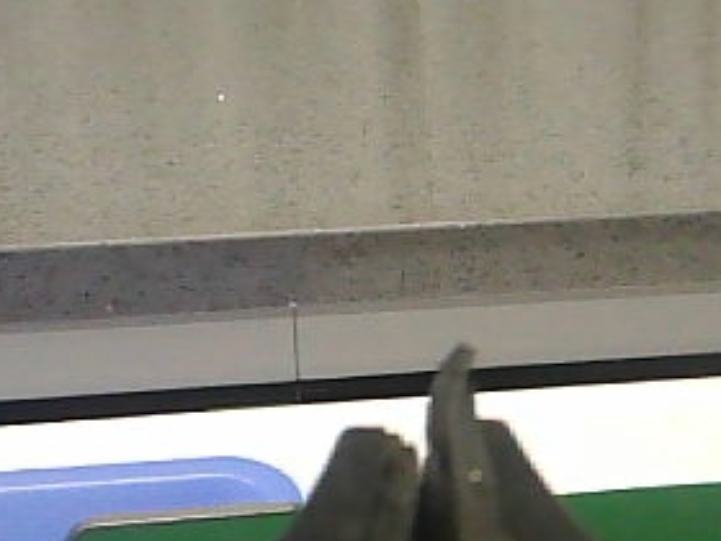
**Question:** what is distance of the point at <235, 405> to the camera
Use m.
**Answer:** 0.632 metres

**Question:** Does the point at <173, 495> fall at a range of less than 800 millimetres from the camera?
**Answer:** Yes

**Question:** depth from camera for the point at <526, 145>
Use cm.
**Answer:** 65.9 centimetres

